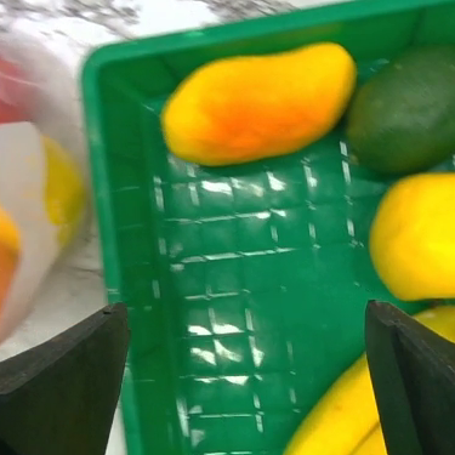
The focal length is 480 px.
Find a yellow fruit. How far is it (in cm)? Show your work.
Position in the image: (442, 237)
Endpoints: (438, 173), (444, 297)
Size in the image = sqrt((444 - 438)^2 + (297 - 173)^2) = 124 px
Physical size: about 6.5 cm
Depth = focal length * physical size / size in the image = 480 * 6.5 / 124 = 25.2 cm
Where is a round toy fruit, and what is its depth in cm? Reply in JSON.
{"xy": [64, 189], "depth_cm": 29.1}
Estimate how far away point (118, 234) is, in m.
0.280
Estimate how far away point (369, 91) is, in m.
0.262
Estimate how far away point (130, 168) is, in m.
0.305
